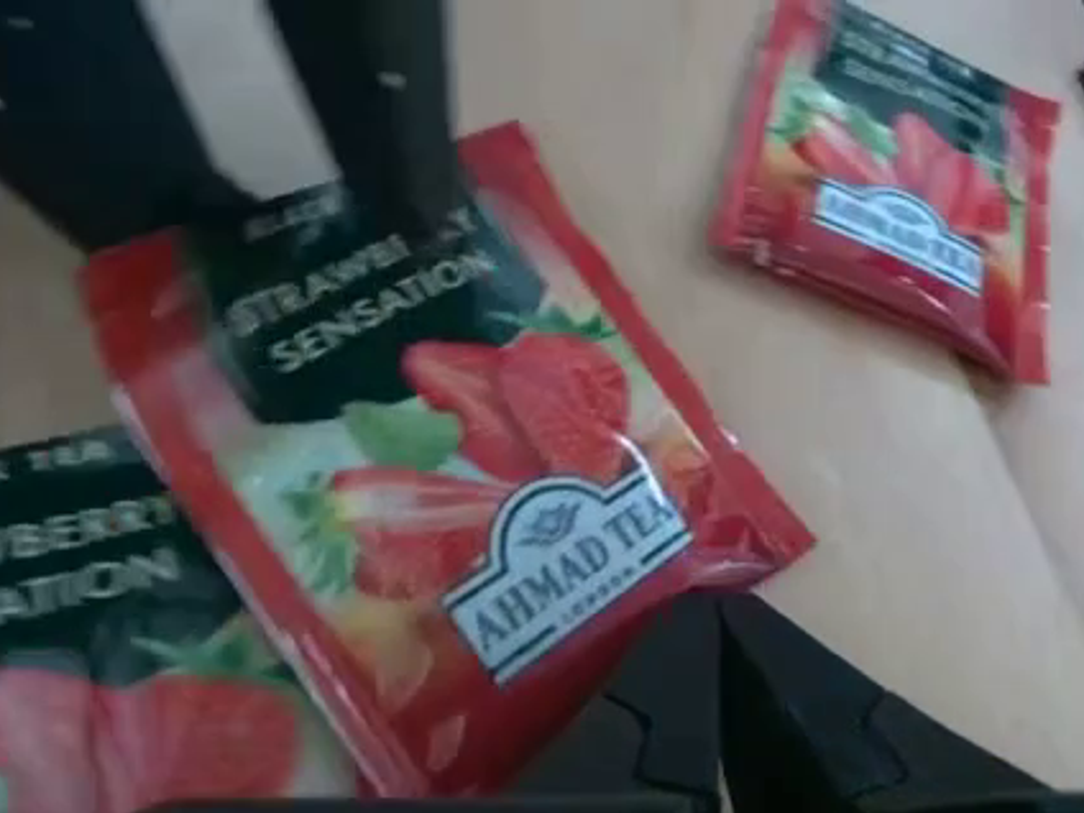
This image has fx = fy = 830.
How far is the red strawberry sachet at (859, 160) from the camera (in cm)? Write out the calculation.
Real size: about 6.3 cm
Edge pixels: (746, 110), (1046, 242)
Size in the image = sqrt((1046 - 746)^2 + (242 - 110)^2) = 328 px
Distance = focal length * real size / size in the image = 830 * 6.3 / 328 = 15.9 cm
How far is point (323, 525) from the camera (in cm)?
9.5
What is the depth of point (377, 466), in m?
0.099
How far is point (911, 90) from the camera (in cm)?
16.3
